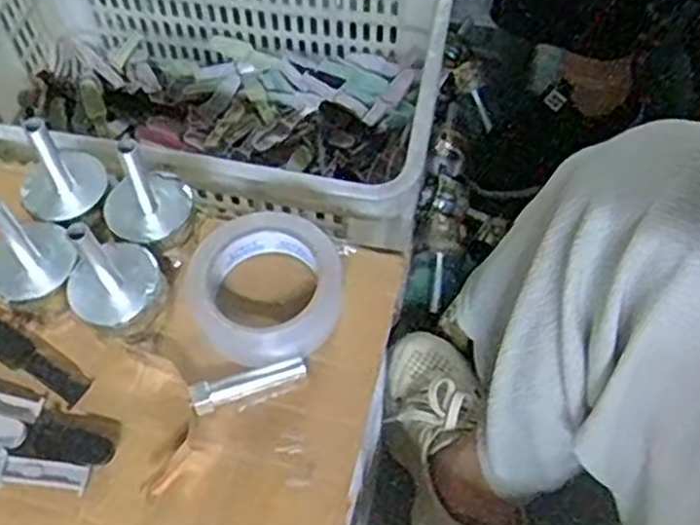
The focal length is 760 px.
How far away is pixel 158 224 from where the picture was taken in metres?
0.541

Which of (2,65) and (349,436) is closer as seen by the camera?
(349,436)

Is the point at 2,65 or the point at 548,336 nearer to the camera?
the point at 548,336

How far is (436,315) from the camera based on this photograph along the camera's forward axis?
33.63 inches

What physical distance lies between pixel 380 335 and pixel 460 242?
35.8 centimetres

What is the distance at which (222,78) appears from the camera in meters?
0.961

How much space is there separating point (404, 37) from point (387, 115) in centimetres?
10.2

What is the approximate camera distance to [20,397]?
1.641 ft

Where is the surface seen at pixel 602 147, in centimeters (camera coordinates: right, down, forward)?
(14.1, -6.5, 42.9)

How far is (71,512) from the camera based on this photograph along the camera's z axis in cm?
46.3

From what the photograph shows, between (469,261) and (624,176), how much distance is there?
468 mm

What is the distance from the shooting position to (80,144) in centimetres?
65.8

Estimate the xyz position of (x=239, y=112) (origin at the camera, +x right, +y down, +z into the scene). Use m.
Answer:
(-0.136, -0.186, 0.931)

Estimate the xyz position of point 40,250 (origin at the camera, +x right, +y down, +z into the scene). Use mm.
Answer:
(-217, -8, 524)

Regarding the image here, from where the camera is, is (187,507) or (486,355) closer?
(187,507)

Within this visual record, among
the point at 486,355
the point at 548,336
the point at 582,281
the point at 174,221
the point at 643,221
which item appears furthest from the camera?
the point at 486,355

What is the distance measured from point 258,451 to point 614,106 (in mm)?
642

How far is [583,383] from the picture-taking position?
448 mm

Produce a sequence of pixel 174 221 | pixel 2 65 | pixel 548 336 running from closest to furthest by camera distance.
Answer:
pixel 548 336 < pixel 174 221 < pixel 2 65

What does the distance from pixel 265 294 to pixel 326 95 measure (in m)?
0.453

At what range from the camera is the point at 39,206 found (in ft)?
1.783

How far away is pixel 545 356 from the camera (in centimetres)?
48.1

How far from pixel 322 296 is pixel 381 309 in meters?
0.045
